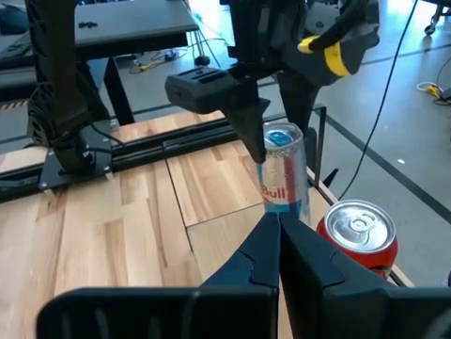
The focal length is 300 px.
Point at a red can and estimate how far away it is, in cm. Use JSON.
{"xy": [355, 226], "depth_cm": 24.1}
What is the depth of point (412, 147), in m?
2.026
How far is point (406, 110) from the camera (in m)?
2.415
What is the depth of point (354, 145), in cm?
208.0
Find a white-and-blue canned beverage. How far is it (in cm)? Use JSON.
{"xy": [283, 169], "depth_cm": 29.6}
